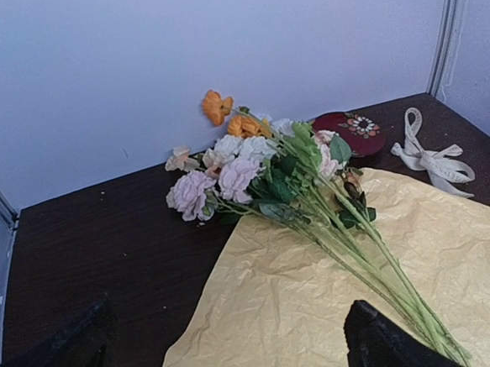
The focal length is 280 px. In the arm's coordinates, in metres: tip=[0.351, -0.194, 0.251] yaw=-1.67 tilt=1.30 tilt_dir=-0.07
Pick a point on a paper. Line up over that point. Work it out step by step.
Paper: pixel (276, 301)
Where the gripper would land: below the image
Offset right in the image ≈ 0.034 m
Offset up in the image ≈ 0.107 m
Image right, in the arm's axes = (cos(yaw), sin(yaw)) = (cos(-1.67), sin(-1.67)) = (-0.099, -0.995)
Image up, in the arm's axes = (-sin(yaw), cos(yaw)) = (0.995, -0.099)
Move = offset right × image right + offset up × image up = 0.034 × (-0.099, -0.995) + 0.107 × (0.995, -0.099) = (0.103, -0.044) m
Target = tip + move = (0.351, -0.194) + (0.103, -0.044) = (0.454, -0.238) m
Length of the move = √(0.103² + (-0.044)²) = 0.112 m
Lined up before the move (within 0.02 m)? 0.112 ≥ 0.02, so no
